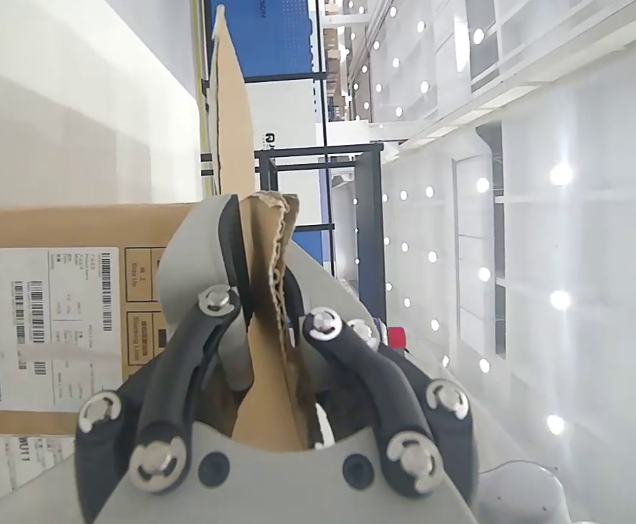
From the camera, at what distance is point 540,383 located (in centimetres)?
401.3

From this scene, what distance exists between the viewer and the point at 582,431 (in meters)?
3.494

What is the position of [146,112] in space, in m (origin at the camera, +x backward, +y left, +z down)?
(-0.464, 0.255, -0.223)

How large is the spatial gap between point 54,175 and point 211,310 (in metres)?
0.291

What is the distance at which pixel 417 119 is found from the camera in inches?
209.95

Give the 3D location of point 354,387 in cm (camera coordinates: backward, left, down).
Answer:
(-8.2, -0.8, 2.9)

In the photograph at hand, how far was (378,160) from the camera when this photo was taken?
1.022m

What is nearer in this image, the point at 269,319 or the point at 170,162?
the point at 269,319

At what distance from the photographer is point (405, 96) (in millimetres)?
5246

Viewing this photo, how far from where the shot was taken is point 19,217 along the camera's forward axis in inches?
7.47

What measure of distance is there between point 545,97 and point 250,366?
4572 mm

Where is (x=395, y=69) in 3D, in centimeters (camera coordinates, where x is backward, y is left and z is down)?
(-517.9, -123.6, -304.2)

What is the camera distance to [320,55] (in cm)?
301.7

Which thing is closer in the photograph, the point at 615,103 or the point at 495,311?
the point at 615,103

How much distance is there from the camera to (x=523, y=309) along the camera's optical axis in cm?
420.1

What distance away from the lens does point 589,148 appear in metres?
3.154

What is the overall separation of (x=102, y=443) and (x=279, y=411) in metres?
0.052

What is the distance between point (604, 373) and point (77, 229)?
13.910 feet

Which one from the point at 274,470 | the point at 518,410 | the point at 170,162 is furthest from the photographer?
the point at 518,410

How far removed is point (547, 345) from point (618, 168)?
1.967m

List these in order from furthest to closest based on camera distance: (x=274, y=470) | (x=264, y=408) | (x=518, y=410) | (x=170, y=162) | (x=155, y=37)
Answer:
(x=518, y=410) → (x=155, y=37) → (x=170, y=162) → (x=264, y=408) → (x=274, y=470)

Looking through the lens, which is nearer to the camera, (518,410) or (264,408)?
(264,408)

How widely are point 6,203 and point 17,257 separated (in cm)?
6.7
